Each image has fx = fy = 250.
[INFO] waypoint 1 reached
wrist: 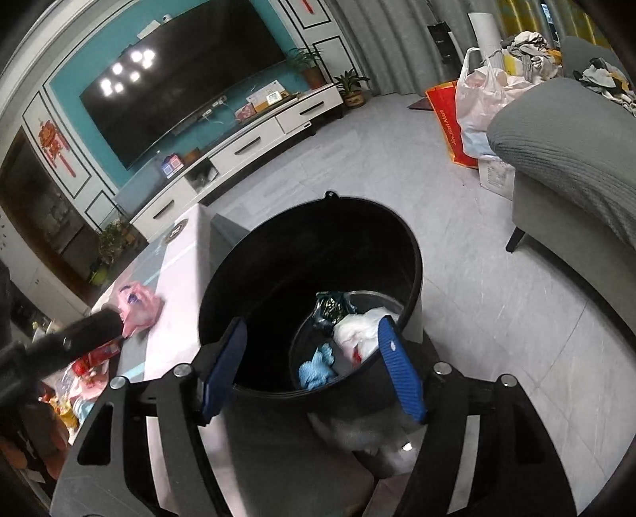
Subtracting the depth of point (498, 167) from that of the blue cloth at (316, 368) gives -0.33m.
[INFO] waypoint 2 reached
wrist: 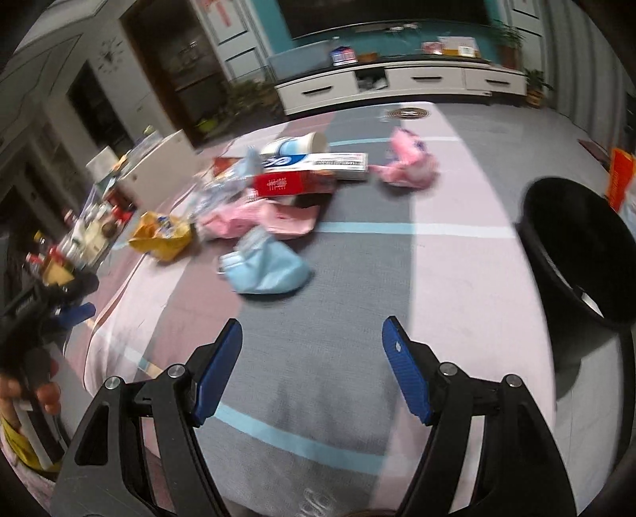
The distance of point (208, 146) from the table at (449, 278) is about 2.92m.
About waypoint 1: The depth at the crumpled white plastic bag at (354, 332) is 0.25m.
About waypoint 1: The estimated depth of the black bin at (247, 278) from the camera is 0.30m.
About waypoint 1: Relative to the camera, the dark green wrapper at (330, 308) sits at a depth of 0.34m.
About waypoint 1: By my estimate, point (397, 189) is 0.95m from the camera.
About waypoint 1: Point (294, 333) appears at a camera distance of 0.35m.
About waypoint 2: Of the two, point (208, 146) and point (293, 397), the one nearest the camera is point (293, 397).
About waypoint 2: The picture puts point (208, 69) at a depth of 2.81m.
